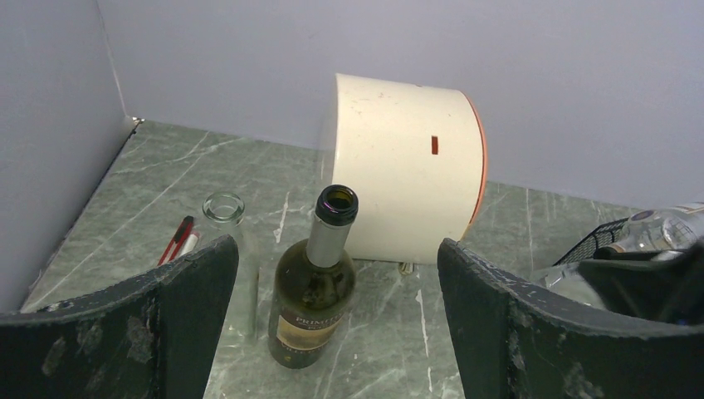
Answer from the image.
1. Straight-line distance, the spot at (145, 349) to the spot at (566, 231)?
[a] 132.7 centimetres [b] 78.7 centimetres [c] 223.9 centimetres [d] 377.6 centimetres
b
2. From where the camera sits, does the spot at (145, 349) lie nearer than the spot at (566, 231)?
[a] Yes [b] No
a
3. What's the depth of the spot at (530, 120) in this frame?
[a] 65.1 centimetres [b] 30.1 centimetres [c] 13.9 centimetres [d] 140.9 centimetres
a
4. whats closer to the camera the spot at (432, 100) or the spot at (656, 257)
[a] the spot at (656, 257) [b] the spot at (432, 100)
a
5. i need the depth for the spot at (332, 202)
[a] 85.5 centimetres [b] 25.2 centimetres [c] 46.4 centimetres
b
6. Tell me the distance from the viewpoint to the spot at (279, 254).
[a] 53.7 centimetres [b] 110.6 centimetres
a
